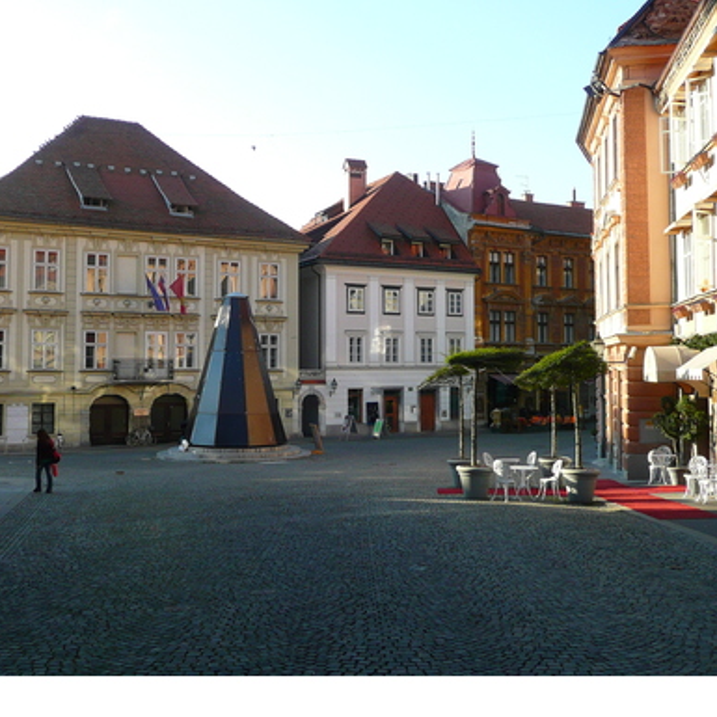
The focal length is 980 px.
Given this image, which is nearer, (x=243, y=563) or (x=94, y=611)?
(x=94, y=611)

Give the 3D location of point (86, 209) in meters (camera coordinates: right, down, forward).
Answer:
(-12.22, -6.69, 43.30)

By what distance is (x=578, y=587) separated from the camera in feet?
35.5

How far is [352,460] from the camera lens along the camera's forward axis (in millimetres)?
33096

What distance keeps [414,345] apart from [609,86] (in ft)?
91.2

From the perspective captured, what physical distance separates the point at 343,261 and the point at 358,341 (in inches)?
168

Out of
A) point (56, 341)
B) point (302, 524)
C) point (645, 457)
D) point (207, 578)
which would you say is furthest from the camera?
point (56, 341)

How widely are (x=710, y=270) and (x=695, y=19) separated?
5.24 metres

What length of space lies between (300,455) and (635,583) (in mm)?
24158

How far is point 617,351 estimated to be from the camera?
25980 millimetres

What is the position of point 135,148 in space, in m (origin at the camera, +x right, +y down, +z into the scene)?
(-10.98, -10.33, 47.22)

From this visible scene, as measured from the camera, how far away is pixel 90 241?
43104 mm

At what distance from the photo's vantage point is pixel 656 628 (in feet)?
29.2

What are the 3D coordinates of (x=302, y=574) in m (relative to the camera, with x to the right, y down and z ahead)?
(-0.66, 2.53, 11.63)

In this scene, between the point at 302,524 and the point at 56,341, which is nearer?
the point at 302,524

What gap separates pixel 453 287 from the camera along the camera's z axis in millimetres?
54362

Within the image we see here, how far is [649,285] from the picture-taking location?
24459mm

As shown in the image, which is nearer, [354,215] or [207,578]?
[207,578]

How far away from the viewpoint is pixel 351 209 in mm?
55832

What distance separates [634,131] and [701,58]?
15.5 feet

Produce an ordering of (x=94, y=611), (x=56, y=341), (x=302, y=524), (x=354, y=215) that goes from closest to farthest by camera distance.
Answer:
(x=94, y=611) → (x=302, y=524) → (x=56, y=341) → (x=354, y=215)

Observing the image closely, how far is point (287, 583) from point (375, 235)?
4257 cm

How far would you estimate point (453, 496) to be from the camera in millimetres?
21118
